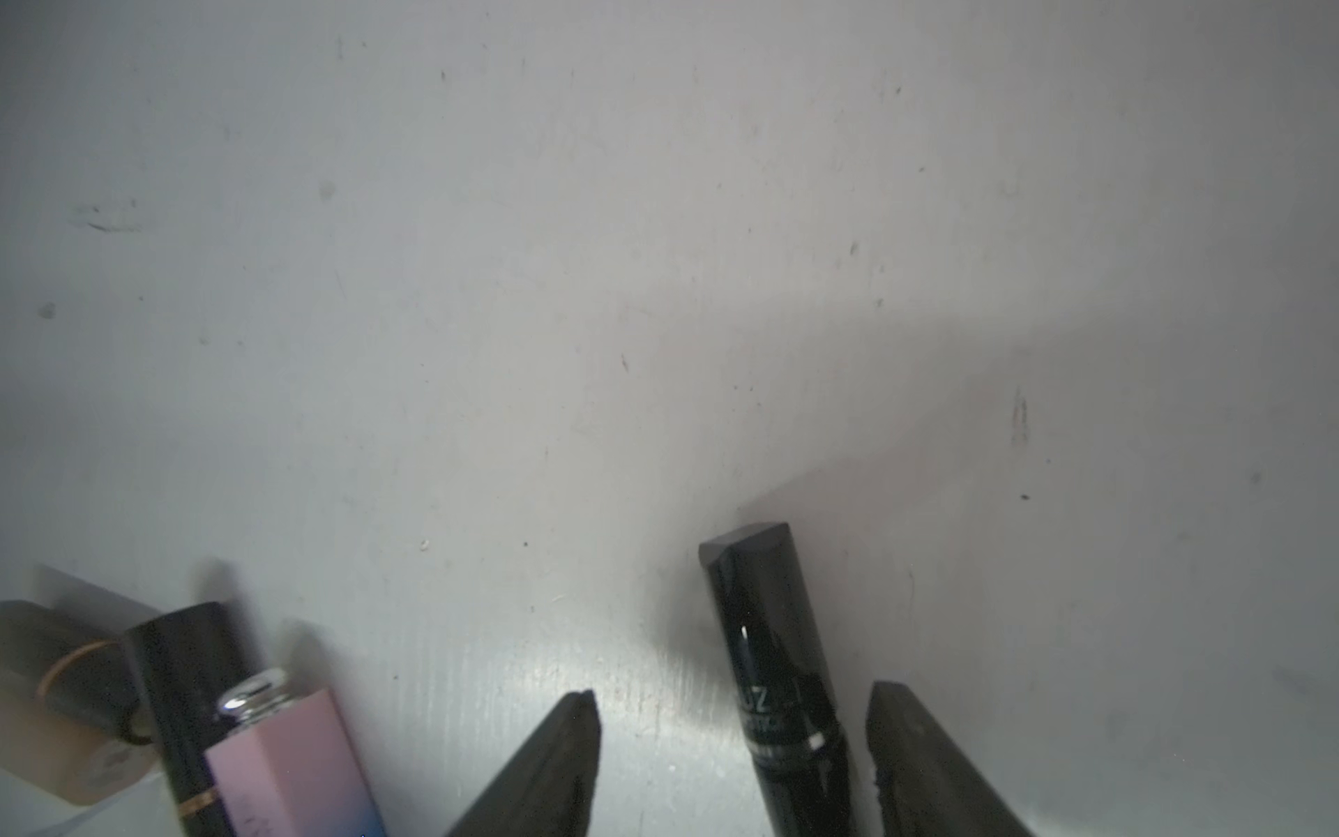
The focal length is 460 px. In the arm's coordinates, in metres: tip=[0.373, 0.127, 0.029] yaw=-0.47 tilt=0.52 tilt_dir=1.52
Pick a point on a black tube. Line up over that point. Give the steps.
Black tube: at (759, 617)
Going straight down, the gripper lands at: (727, 661)
Gap right in the image ~ 0.011 m
Gap up in the image ~ 0.018 m
Image right, in the arm's axes = (cos(yaw), sin(yaw)) = (cos(-0.47), sin(-0.47)) = (0.892, -0.453)
Image up, in the arm's axes = (-sin(yaw), cos(yaw)) = (0.453, 0.892)
Move = gap right * image right + gap up * image up = 0.011 * (0.892, -0.453) + 0.018 * (0.453, 0.892) = (0.018, 0.011) m
New position = tip + move = (0.373, 0.127) + (0.018, 0.011) = (0.391, 0.138) m
Length of the move = sqrt(0.018**2 + 0.011**2) = 0.021 m
Lined up before the move (within 0.02 m)? 0.021 >= 0.02, so no
